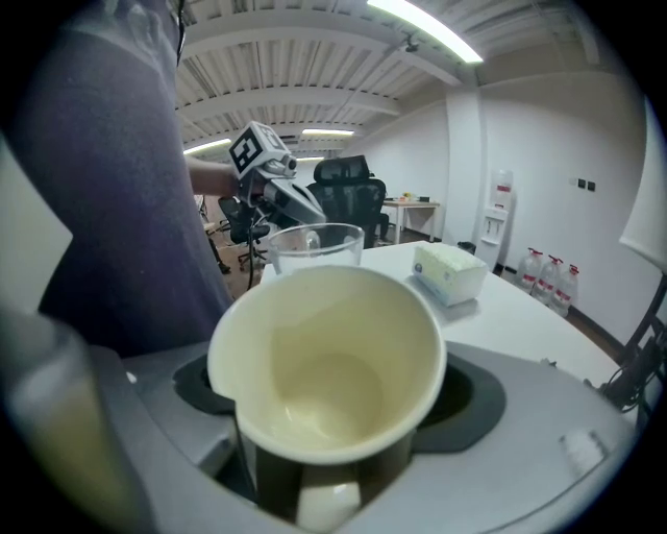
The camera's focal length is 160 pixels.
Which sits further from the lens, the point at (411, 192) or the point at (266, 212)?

the point at (411, 192)

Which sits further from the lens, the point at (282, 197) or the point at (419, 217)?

the point at (419, 217)

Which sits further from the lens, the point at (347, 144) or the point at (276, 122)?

the point at (347, 144)

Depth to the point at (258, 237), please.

2.30 m

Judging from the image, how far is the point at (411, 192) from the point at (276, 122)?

3.98 m

